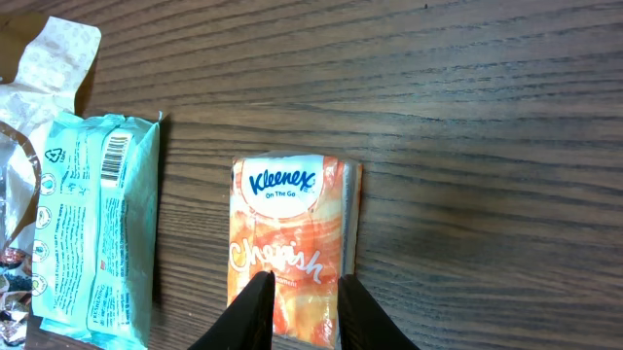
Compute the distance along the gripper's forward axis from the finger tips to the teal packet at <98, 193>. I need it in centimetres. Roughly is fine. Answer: 8 centimetres
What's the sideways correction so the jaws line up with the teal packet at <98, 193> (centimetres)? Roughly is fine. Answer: 11 centimetres left
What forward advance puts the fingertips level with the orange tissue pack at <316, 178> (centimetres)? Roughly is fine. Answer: 3 centimetres
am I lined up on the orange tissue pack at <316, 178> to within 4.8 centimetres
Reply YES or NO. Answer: YES
